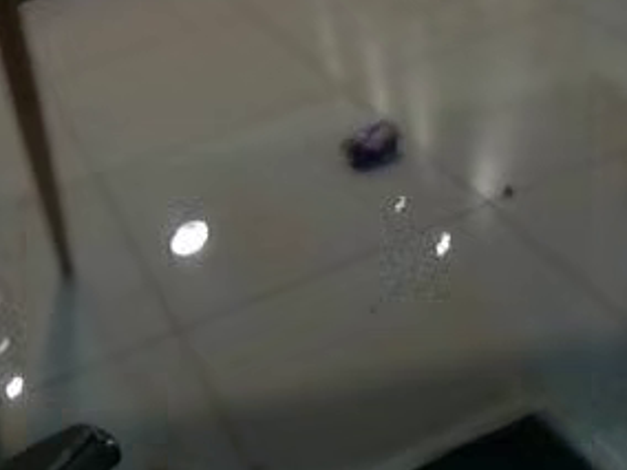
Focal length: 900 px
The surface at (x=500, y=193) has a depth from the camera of 140.9 centimetres.
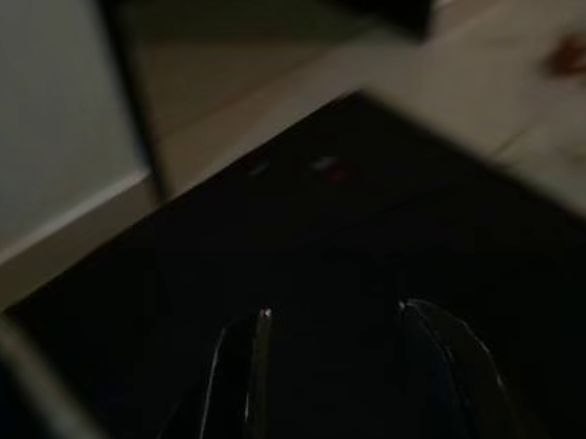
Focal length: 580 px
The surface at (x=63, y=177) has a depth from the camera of 90.5 centimetres.
